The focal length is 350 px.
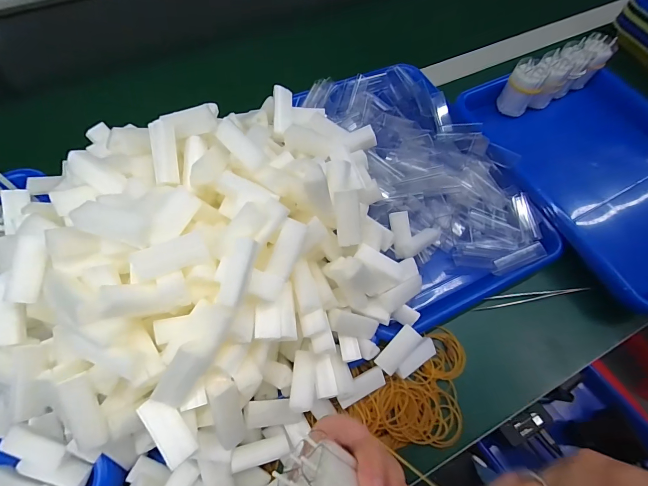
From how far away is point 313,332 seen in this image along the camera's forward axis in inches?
10.56

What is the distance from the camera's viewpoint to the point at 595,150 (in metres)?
0.593

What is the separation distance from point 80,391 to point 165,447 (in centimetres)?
6.5

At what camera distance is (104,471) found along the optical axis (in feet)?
0.835

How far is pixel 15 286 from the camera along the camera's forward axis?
0.745ft

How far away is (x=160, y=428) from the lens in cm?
22.1

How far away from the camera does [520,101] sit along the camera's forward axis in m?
0.467

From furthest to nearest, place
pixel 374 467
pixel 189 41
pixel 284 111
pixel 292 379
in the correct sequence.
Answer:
1. pixel 189 41
2. pixel 284 111
3. pixel 292 379
4. pixel 374 467

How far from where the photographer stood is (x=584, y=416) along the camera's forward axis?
59.6 cm

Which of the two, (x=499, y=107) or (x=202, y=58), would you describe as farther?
(x=202, y=58)

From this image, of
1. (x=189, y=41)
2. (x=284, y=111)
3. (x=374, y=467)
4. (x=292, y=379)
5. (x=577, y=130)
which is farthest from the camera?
(x=189, y=41)

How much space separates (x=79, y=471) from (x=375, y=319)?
25.2 centimetres

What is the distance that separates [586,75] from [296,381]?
0.571 meters

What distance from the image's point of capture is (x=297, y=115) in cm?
33.8

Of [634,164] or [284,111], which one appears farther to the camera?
[634,164]

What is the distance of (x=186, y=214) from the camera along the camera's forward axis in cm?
24.6

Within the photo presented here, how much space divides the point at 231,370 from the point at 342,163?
186 mm

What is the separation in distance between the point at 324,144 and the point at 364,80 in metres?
0.155

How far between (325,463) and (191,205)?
0.186 meters

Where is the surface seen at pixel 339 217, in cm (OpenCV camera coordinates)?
(1.2, -2.0, 28.2)

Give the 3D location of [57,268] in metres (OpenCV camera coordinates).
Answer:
(-0.178, 0.017, 0.231)

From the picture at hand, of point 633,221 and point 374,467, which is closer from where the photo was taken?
point 374,467

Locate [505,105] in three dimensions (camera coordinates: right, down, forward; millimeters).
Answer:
(252, -192, 483)
